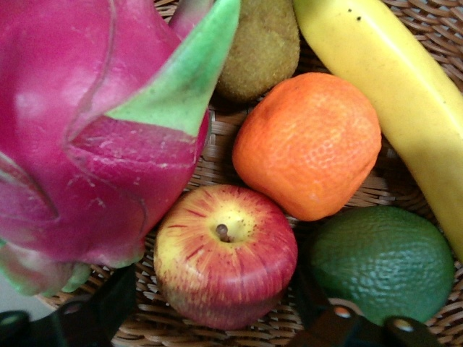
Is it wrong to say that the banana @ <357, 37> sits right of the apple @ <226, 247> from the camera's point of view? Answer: no
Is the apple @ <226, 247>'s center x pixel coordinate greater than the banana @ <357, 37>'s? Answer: no
